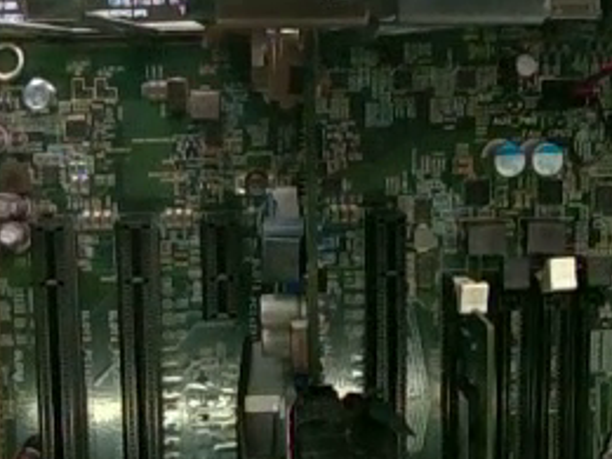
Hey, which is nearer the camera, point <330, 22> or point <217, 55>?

point <330, 22>

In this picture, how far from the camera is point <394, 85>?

22.9 cm

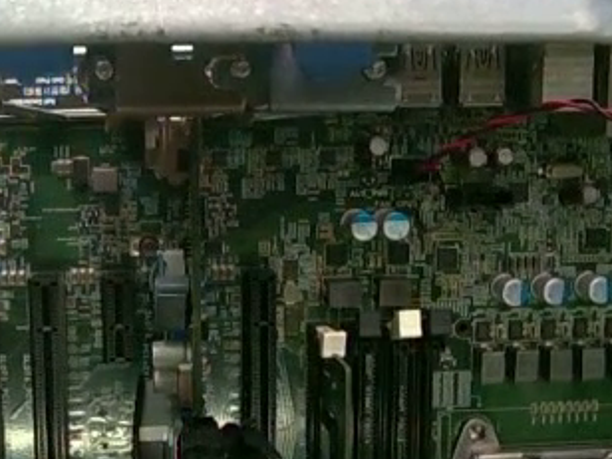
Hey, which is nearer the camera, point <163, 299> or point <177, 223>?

point <163, 299>

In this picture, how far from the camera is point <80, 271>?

22.2 cm

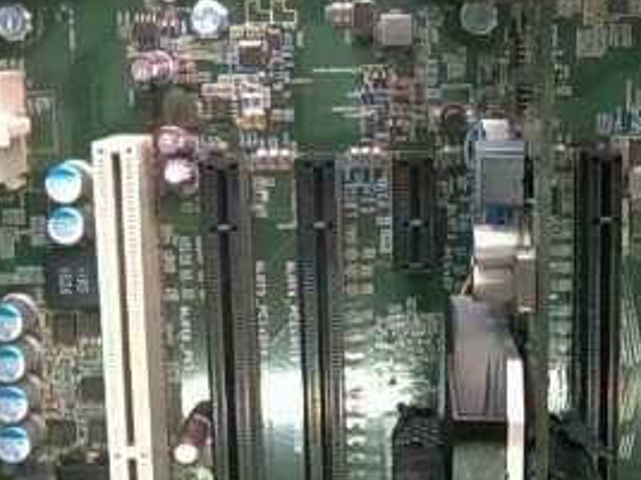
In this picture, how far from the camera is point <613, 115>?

20.2 cm

